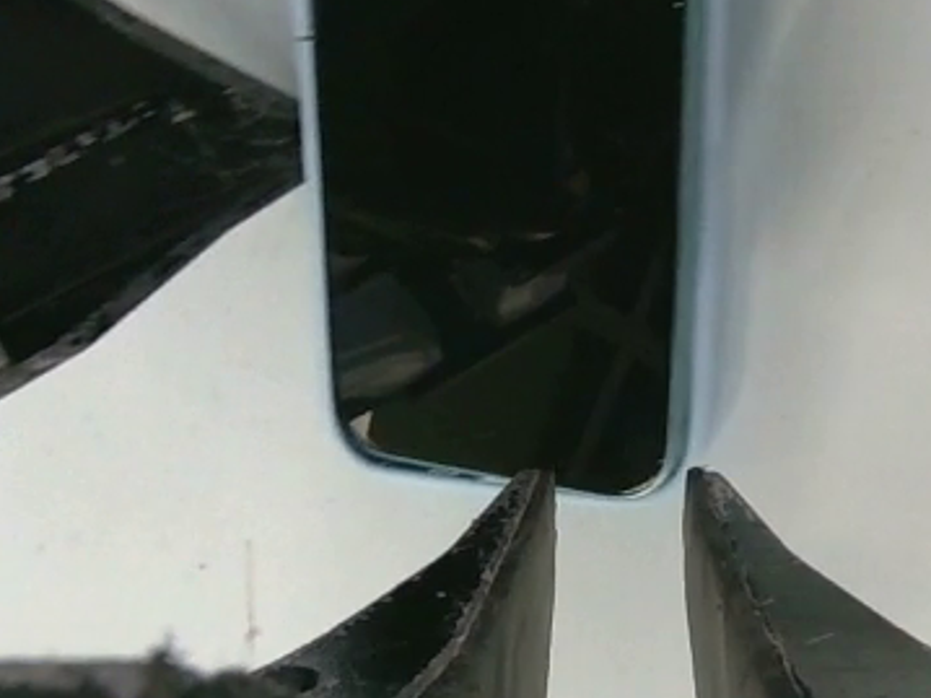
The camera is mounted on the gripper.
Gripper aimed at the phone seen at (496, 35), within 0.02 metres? no
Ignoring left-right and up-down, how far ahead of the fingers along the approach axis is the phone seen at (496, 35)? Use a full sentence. Along where the gripper points, the separation between its tips and the phone seen at (496, 35) is 7.4 centimetres.
